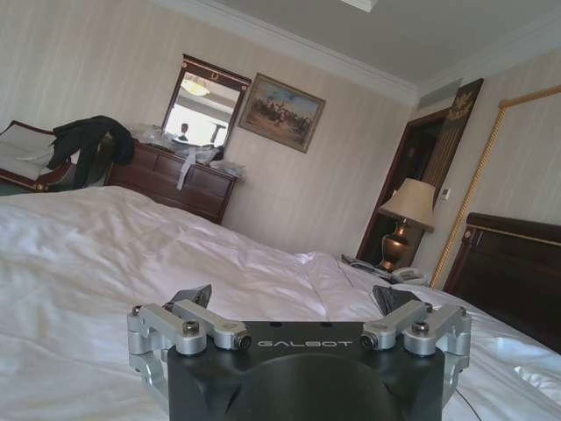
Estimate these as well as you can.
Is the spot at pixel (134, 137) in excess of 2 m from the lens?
yes
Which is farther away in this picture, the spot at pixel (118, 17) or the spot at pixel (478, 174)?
spot at pixel (118, 17)
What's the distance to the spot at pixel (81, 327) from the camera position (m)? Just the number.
0.54
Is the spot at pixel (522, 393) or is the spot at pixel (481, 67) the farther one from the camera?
spot at pixel (481, 67)
